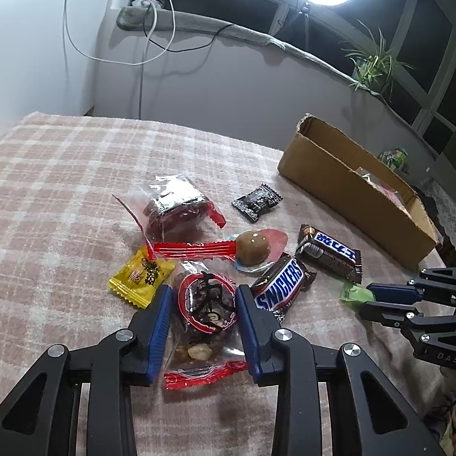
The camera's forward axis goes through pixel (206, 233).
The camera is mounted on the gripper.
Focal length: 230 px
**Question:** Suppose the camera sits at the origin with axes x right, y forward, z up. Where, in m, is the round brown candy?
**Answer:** [0.035, 0.167, -0.011]

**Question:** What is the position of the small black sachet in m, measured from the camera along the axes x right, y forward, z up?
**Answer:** [0.050, 0.215, 0.028]

